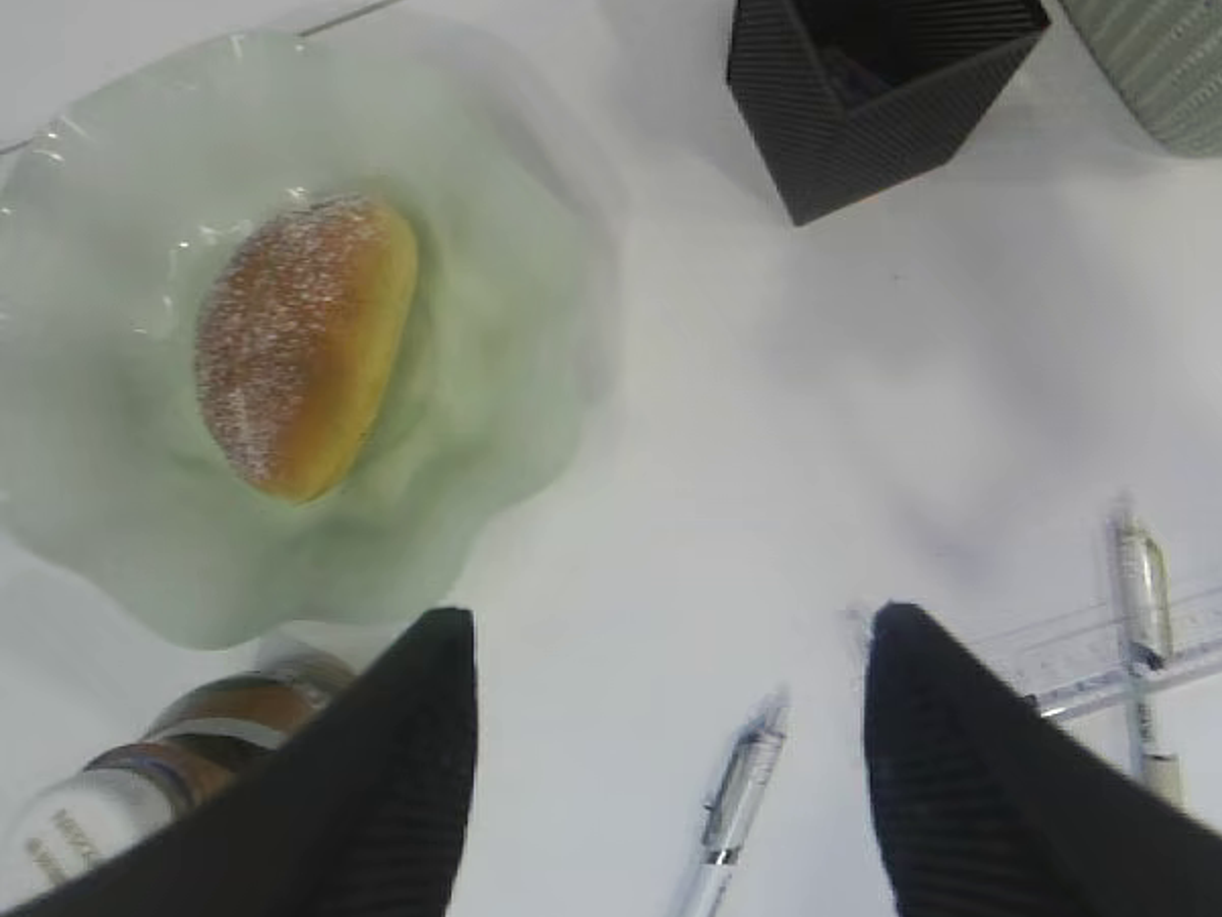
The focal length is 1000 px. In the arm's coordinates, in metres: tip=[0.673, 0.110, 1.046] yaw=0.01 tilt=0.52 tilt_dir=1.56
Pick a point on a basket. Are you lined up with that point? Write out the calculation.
Basket: at (1194, 76)
Where the gripper would land: (649, 602)
Error right in the picture: about 0.193 m
Error up in the picture: about 0.190 m
Picture right, in the arm's axes = (cos(yaw), sin(yaw)) = (cos(0.01), sin(0.01)) = (1.000, 0.010)
Picture up, in the arm's axes = (-sin(yaw), cos(yaw)) = (-0.010, 1.000)
Move = error right * picture right + error up * picture up = 0.193 * (1.000, 0.010) + 0.190 * (-0.010, 1.000) = (0.191, 0.192) m
Target = tip + move = (0.673, 0.110) + (0.191, 0.192) = (0.864, 0.302) m
Length of the move = sqrt(0.191^2 + 0.192^2) = 0.271 m
Lined up (within 0.02 m)? 0.271 >= 0.02, so no
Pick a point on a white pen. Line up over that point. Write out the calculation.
White pen: at (739, 798)
Where the gripper would land: (649, 602)
Error right in the picture: about 0.033 m
Error up in the picture: about -0.070 m
Picture right, in the arm's axes = (cos(yaw), sin(yaw)) = (cos(0.01), sin(0.01)) = (1.000, 0.010)
Picture up, in the arm's axes = (-sin(yaw), cos(yaw)) = (-0.010, 1.000)
Move = error right * picture right + error up * picture up = 0.033 * (1.000, 0.010) + (-0.070) * (-0.010, 1.000) = (0.034, -0.070) m
Target = tip + move = (0.673, 0.110) + (0.034, -0.070) = (0.707, 0.040) m
Length of the move = sqrt(0.034^2 + (-0.070)^2) = 0.078 m
Lined up before the move (within 0.02 m)? 0.078 >= 0.02, so no
